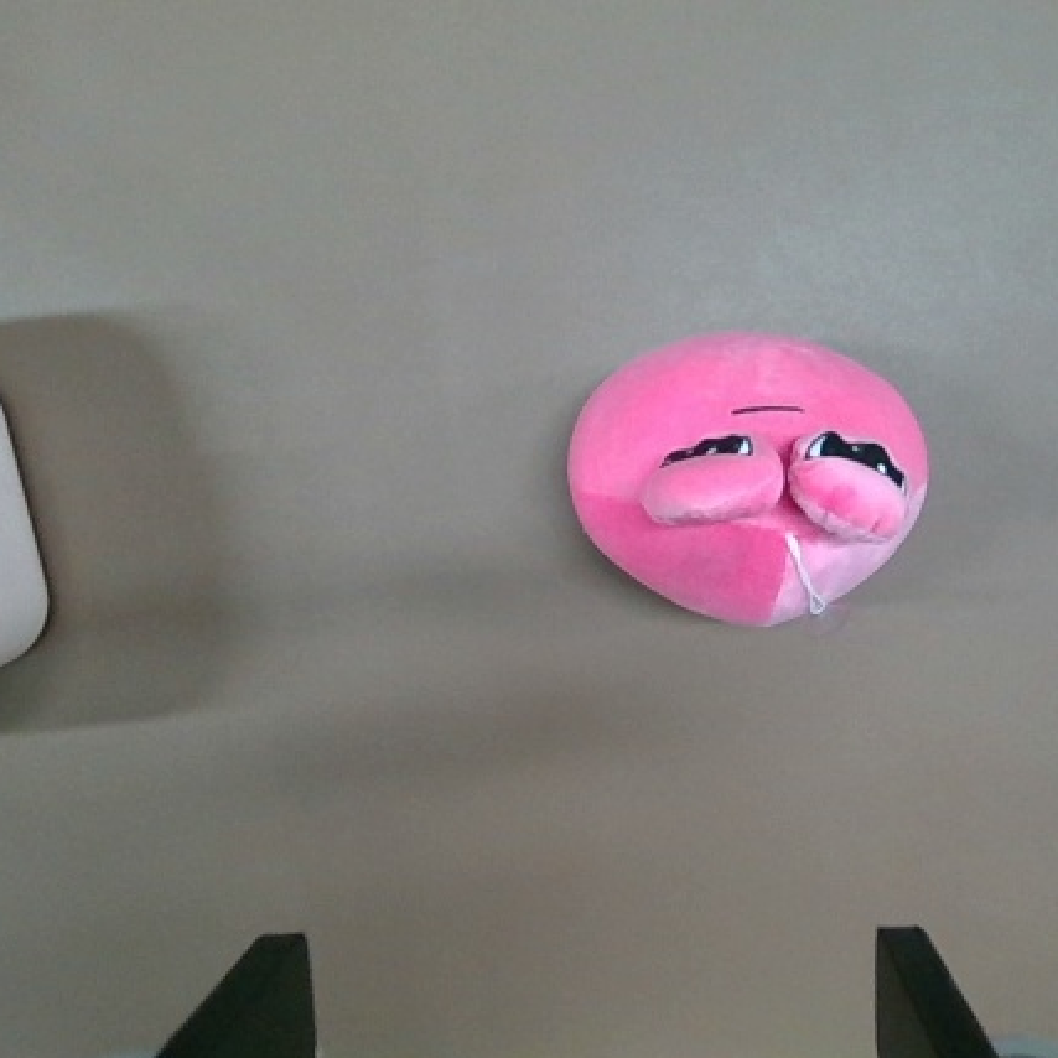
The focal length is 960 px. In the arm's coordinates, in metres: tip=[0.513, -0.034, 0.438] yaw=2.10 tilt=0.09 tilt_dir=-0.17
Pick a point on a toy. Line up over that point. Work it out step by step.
Toy: at (747, 469)
Where the gripper would land: (668, 590)
Error right in the image ~ 0.036 m
Error up in the image ~ 0.068 m
Image right, in the arm's axes = (cos(yaw), sin(yaw)) = (cos(2.10), sin(2.10)) = (-0.505, 0.863)
Image up, in the arm's axes = (-sin(yaw), cos(yaw)) = (-0.863, -0.505)
Move = error right * image right + error up * image up = 0.036 * (-0.505, 0.863) + 0.068 * (-0.863, -0.505) = (-0.077, -0.003) m
Target = tip + move = (0.513, -0.034) + (-0.077, -0.003) = (0.436, -0.037) m
Distance to move = sqrt((-0.077)**2 + (-0.003)**2) = 0.077 m
Lined up before moving (within 0.02 m)? 0.077 >= 0.02, so no
